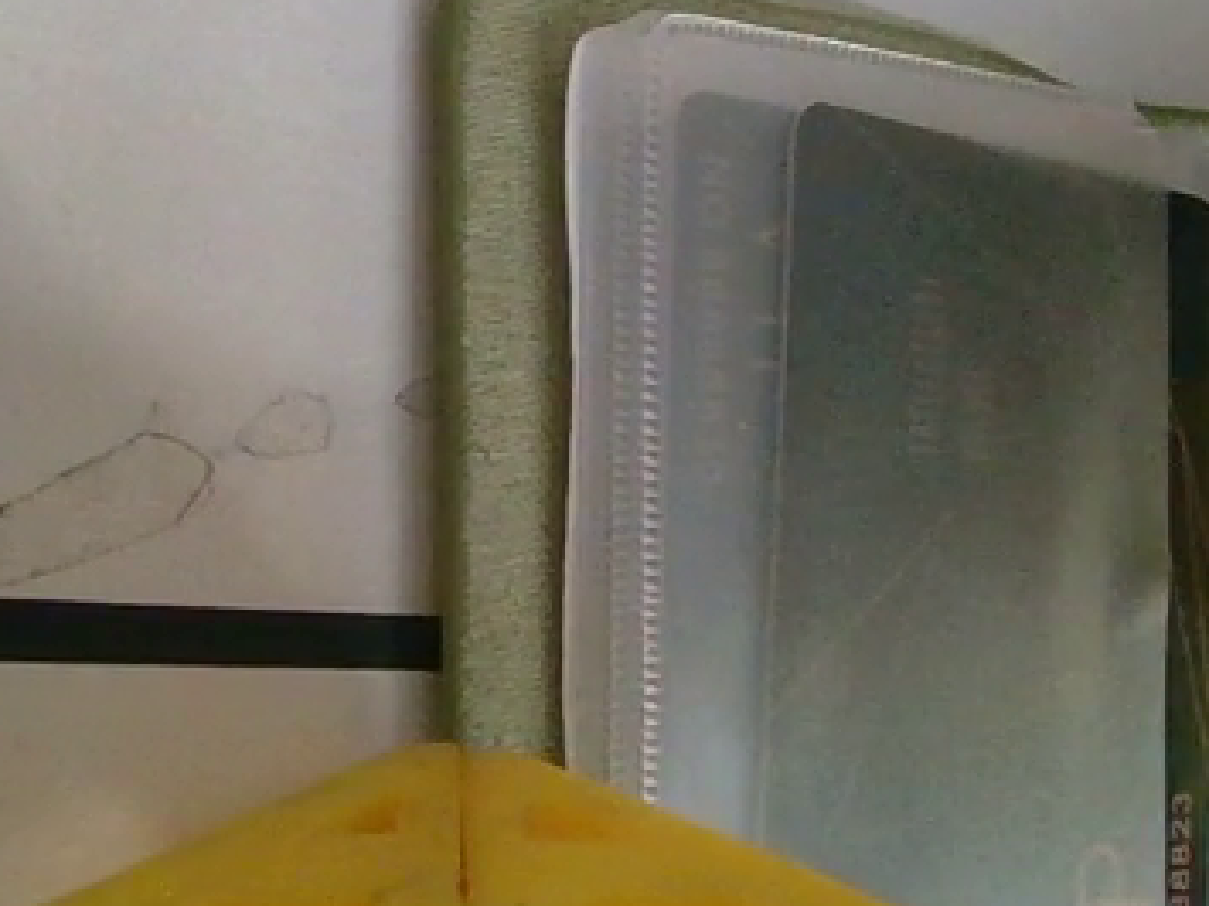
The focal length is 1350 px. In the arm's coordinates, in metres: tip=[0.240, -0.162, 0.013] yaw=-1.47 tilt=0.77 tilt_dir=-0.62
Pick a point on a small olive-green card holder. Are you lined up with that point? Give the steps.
Small olive-green card holder: at (502, 359)
Spot straight below the gripper: (401, 803)
Error right in the picture ≈ 0.007 m
Error up in the picture ≈ 0.032 m
Picture right, in the arm's axes = (cos(yaw), sin(yaw)) = (cos(-1.47), sin(-1.47)) = (0.101, -0.995)
Picture up, in the arm's axes = (-sin(yaw), cos(yaw)) = (0.995, 0.101)
Move = error right × picture right + error up × picture up = 0.007 × (0.101, -0.995) + 0.032 × (0.995, 0.101) = (0.033, -0.004) m
Goal = tip + move = (0.240, -0.162) + (0.033, -0.004) = (0.273, -0.166) m
Length of the move = √(0.033² + (-0.004)²) = 0.033 m
Lined up (within 0.02 m)? 0.033 ≥ 0.02, so no
